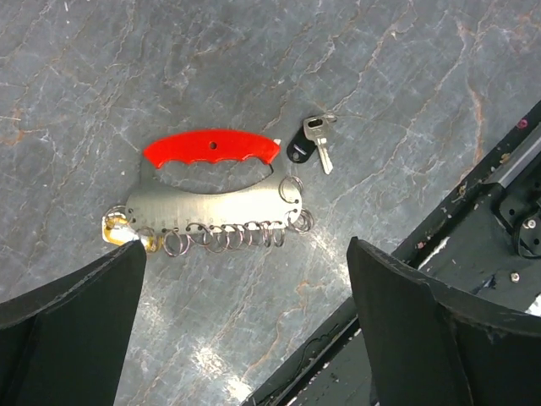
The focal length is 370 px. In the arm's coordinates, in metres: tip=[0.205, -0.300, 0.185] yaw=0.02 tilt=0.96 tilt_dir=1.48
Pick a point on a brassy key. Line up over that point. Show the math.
Brassy key: pixel (115, 228)
Going straight down, the gripper lands at: (219, 239)
Offset right in the picture ≈ -0.087 m
Offset up in the picture ≈ 0.009 m
Picture right, in the arm's axes = (cos(yaw), sin(yaw)) = (cos(0.02), sin(0.02)) = (1.000, 0.020)
Picture up, in the arm's axes = (-sin(yaw), cos(yaw)) = (-0.020, 1.000)
Move = offset right × picture right + offset up × picture up = -0.087 × (1.000, 0.020) + 0.009 × (-0.020, 1.000) = (-0.087, 0.007) m
New position = tip + move = (0.205, -0.300) + (-0.087, 0.007) = (0.118, -0.293) m
Length of the move = √((-0.087)² + 0.007²) = 0.087 m
Lined up already (within 0.02 m)? 0.087 ≥ 0.02, so no
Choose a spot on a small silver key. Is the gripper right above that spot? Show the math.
Small silver key: pixel (319, 145)
Going straight down, the gripper lands at: (219, 239)
Offset right in the picture ≈ 0.091 m
Offset up in the picture ≈ 0.083 m
Picture right, in the arm's axes = (cos(yaw), sin(yaw)) = (cos(0.02), sin(0.02)) = (1.000, 0.020)
Picture up, in the arm's axes = (-sin(yaw), cos(yaw)) = (-0.020, 1.000)
Move = offset right × picture right + offset up × picture up = 0.091 × (1.000, 0.020) + 0.083 × (-0.020, 1.000) = (0.089, 0.085) m
New position = tip + move = (0.205, -0.300) + (0.089, 0.085) = (0.294, -0.215) m
Length of the move = √(0.089² + 0.085²) = 0.123 m
Lined up (within 0.02 m)? 0.123 ≥ 0.02, so no
